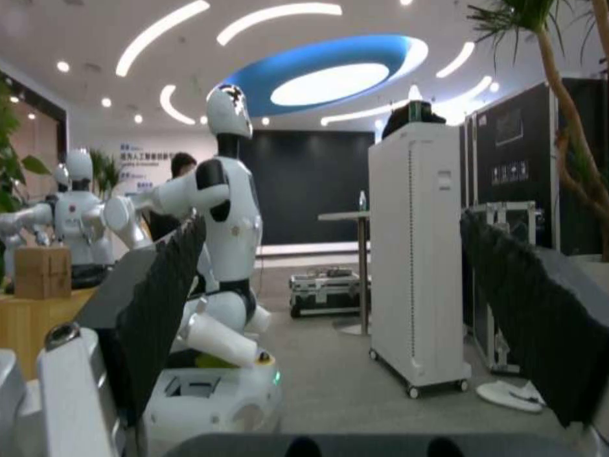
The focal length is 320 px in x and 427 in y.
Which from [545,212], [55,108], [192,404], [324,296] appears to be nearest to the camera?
[192,404]

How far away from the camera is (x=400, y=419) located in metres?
1.466

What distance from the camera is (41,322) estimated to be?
1.239 metres

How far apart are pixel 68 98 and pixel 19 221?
4.741 m

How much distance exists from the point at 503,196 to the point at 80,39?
226.41 inches

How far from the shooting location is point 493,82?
5653 mm

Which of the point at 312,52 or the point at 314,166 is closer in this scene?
the point at 312,52

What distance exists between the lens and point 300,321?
3179 mm

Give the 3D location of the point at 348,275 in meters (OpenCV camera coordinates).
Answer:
(0.488, 0.392, 3.509)

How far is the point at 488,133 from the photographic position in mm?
2682

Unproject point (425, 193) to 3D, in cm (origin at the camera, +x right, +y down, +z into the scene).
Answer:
(61.5, -13.3, 160.3)

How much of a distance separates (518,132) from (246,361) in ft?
7.656

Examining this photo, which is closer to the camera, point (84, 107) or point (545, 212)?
point (545, 212)

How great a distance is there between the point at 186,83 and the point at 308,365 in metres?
4.863

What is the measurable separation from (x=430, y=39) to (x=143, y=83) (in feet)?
15.978

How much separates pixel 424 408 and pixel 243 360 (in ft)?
3.096

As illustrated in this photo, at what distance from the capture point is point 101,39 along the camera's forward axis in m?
4.759

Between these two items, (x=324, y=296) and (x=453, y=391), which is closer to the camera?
(x=453, y=391)

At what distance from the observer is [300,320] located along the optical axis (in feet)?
10.431

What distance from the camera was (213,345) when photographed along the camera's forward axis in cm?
115.5

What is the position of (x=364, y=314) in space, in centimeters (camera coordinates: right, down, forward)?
(54.6, 58.7, 290.1)

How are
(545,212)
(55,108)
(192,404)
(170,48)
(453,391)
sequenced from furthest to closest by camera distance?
(55,108), (170,48), (545,212), (453,391), (192,404)

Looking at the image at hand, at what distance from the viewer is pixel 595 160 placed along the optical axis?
2.157 metres
